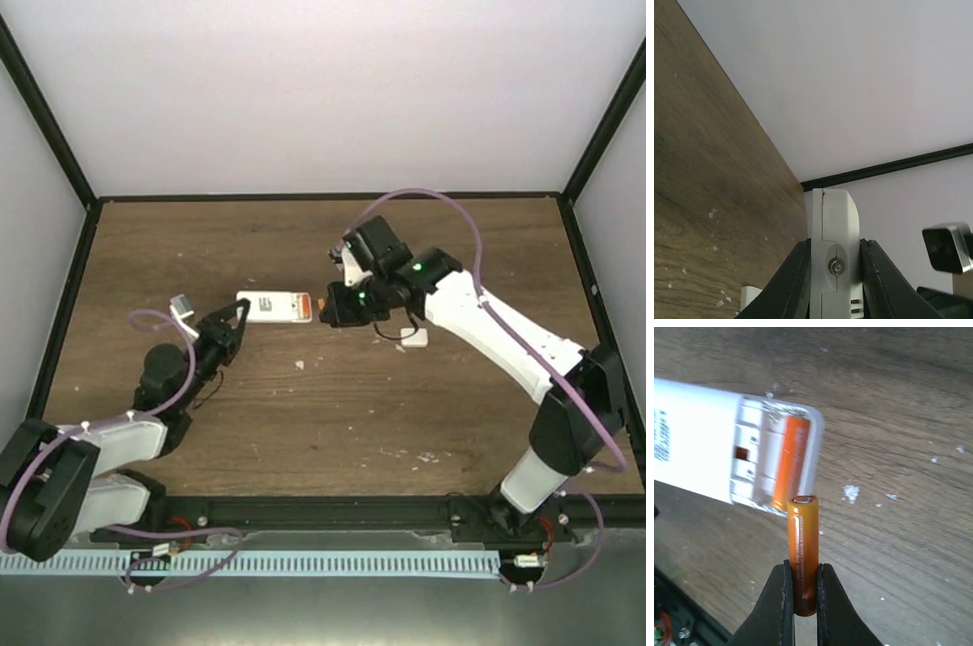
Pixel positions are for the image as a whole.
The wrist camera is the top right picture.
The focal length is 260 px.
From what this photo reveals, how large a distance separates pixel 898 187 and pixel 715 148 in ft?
2.175

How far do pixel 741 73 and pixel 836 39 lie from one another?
214 millimetres

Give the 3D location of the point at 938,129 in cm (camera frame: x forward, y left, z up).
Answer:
(79.7, -39.8, 9.4)

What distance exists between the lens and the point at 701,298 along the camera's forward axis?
30.1 cm

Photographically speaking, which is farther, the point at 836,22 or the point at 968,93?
the point at 968,93

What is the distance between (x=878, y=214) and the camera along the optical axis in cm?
85.6

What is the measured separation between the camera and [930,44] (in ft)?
1.790

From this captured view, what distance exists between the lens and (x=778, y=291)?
0.061 metres

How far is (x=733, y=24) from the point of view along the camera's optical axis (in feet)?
1.580

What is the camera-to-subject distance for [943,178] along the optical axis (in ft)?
2.826

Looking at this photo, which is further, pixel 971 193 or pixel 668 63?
pixel 971 193

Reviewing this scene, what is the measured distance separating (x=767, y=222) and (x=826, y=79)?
13.44 inches

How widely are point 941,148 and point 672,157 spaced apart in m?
0.838

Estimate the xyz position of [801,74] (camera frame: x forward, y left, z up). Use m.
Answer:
(0.583, 0.027, 0.188)

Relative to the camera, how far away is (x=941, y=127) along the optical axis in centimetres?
79.2

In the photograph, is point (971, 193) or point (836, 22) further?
point (971, 193)

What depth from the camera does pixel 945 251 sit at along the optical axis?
22.4 cm
